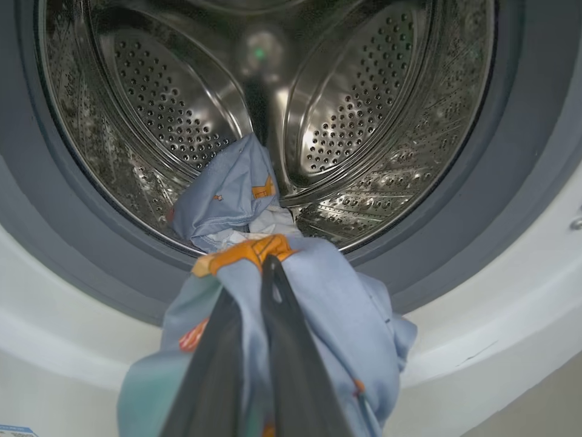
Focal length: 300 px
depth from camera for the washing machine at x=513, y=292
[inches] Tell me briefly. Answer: About 8.9 inches from the camera.
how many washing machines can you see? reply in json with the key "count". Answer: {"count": 1}
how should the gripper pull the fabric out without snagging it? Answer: grip firmly, pull slowly and straight out
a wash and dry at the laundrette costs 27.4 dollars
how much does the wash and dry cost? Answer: 27.4 dollars
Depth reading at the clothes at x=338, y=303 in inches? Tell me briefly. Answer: About 3.9 inches.
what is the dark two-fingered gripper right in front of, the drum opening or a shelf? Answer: the drum opening
